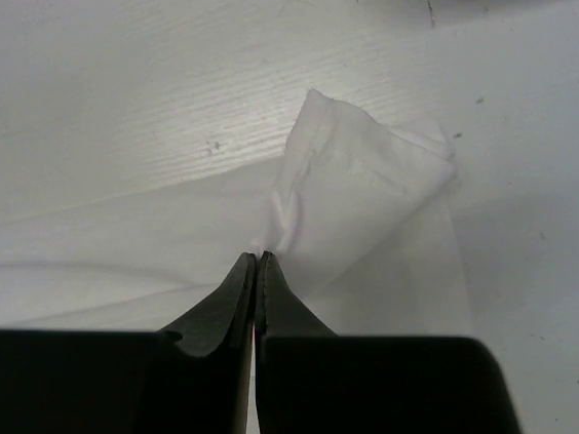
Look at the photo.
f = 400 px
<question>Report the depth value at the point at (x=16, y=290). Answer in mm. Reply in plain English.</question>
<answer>Along the camera's viewing axis, the point at (x=16, y=290) is 267 mm out.</answer>
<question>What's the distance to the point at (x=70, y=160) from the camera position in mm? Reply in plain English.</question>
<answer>The point at (x=70, y=160) lies at roughly 255 mm from the camera.</answer>
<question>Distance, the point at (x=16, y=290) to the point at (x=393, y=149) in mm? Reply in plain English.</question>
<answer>Measured in 3D, the distance from the point at (x=16, y=290) to the point at (x=393, y=149) is 265 mm.</answer>
